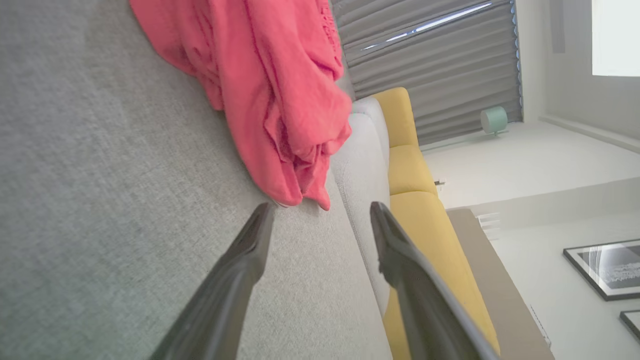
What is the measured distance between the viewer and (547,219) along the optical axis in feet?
5.732

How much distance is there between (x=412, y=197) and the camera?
1.637m

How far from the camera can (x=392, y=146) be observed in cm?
274.2

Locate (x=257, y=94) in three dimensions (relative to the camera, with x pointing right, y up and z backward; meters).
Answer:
(-0.037, 0.057, -0.142)

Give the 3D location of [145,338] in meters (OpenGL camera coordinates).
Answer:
(-0.086, -0.073, -0.117)

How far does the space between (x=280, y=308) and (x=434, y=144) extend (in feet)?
11.982

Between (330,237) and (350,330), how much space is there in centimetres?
13.9

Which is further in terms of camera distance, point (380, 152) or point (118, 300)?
point (380, 152)

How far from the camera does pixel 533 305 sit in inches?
50.95

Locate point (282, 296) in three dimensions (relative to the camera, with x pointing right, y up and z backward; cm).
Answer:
(-3.4, -9.4, -21.7)

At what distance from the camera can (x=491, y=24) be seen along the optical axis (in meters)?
2.776

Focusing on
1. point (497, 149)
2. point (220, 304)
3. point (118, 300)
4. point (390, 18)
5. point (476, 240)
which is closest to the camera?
point (220, 304)

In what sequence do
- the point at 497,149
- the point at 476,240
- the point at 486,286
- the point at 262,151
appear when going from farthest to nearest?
the point at 497,149, the point at 476,240, the point at 486,286, the point at 262,151

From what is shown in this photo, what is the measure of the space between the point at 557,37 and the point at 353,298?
3.777 meters

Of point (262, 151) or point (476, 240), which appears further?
point (476, 240)

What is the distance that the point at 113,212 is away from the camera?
0.114 metres

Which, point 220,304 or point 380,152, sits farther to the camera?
point 380,152

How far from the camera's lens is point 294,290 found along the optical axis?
23.7cm

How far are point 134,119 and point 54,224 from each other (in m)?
0.064

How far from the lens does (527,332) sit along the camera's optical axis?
95.3 centimetres

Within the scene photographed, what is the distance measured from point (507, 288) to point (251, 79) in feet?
4.917

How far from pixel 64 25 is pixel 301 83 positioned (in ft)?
0.383

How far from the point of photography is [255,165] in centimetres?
16.8
